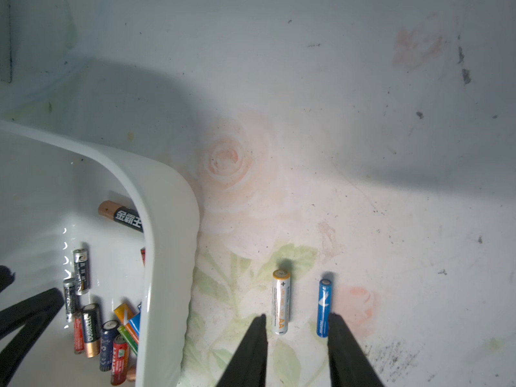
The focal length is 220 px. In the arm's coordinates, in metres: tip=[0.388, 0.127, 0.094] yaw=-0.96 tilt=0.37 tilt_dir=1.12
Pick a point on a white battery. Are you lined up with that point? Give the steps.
White battery: pixel (281, 302)
Spot straight below the gripper: (310, 250)
Error right in the picture ≈ -0.022 m
Error up in the picture ≈ -0.038 m
Picture right, in the arm's axes = (cos(yaw), sin(yaw)) = (cos(-0.96), sin(-0.96)) = (0.574, -0.819)
Picture up, in the arm's axes = (-sin(yaw), cos(yaw)) = (0.819, 0.574)
Move = error right · picture right + error up · picture up = -0.022 · (0.574, -0.819) + (-0.038) · (0.819, 0.574) = (-0.044, -0.004) m
New position = tip + move = (0.388, 0.127) + (-0.044, -0.004) = (0.344, 0.123) m
Distance to move = √((-0.044)² + (-0.004)²) = 0.044 m
Lined up (within 0.02 m)? 0.044 ≥ 0.02, so no
